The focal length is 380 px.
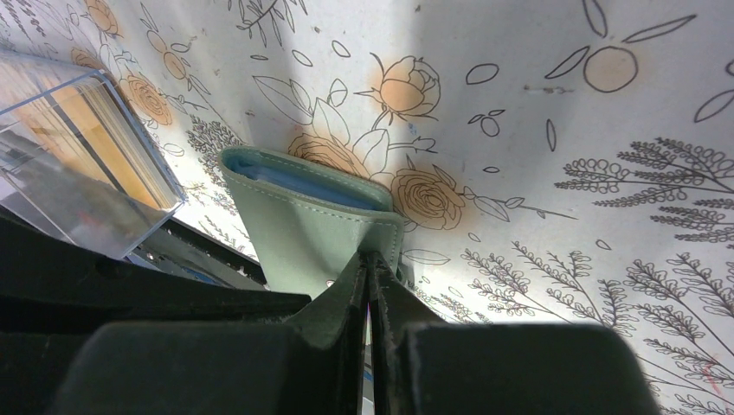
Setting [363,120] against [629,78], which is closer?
[629,78]

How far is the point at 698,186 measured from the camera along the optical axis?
7.8 centimetres

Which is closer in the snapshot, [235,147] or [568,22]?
[568,22]

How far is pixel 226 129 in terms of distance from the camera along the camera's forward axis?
0.16 m

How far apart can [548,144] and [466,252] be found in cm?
5.4

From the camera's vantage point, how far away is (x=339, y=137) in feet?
0.42

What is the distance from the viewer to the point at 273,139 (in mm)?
148

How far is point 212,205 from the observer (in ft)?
0.75

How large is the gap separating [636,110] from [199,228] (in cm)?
27.0

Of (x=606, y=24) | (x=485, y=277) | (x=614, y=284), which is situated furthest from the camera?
(x=485, y=277)

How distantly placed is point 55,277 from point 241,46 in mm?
85

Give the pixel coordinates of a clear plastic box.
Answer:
[52,207]

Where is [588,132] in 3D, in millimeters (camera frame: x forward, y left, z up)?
(83, -48, 18)

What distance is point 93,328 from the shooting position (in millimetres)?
101

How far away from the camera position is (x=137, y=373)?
31mm

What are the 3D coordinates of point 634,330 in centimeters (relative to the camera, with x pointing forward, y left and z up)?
(11.5, -8.2, -3.7)

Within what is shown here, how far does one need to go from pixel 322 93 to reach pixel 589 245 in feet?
0.30

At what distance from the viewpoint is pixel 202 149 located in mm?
186
